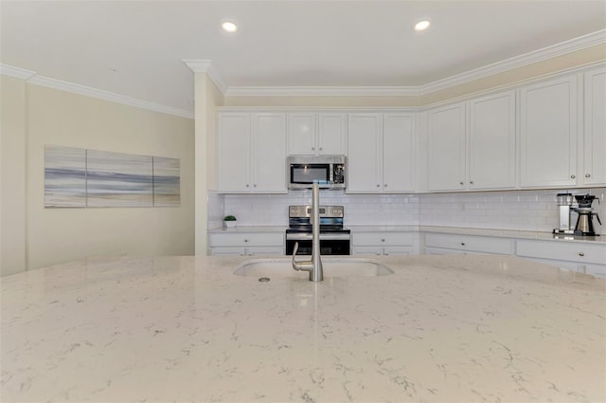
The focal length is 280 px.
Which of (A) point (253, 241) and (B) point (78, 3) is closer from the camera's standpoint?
(B) point (78, 3)

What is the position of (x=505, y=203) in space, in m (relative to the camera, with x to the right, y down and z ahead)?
(2.19, 0.02, 3.04)

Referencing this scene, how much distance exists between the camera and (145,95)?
3752 millimetres

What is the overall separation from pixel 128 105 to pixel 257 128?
6.64 ft

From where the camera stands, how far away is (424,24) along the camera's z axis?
2.29 metres

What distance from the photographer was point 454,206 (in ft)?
11.1

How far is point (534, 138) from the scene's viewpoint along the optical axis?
2.62 metres

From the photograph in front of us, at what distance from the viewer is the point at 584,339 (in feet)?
1.82

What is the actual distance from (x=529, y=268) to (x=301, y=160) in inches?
97.0

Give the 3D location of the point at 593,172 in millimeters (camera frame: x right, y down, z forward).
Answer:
(2412, -244, 2328)

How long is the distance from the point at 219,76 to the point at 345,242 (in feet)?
7.72

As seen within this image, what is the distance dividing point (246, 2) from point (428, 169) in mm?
2491

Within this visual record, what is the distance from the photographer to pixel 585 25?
90.7 inches

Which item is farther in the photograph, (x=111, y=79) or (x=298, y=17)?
(x=111, y=79)

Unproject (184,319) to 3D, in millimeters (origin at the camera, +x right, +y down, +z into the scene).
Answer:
(-279, 276, 658)

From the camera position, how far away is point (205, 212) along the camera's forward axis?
2.90 metres

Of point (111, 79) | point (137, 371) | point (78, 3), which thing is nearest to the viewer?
point (137, 371)

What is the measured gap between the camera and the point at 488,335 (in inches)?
22.7

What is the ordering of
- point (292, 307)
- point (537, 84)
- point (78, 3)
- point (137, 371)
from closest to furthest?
point (137, 371), point (292, 307), point (78, 3), point (537, 84)

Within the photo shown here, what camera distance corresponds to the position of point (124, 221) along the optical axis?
3.84m

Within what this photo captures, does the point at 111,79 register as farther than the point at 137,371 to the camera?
Yes

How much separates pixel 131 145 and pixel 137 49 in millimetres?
1655

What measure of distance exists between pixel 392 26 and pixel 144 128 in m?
3.50
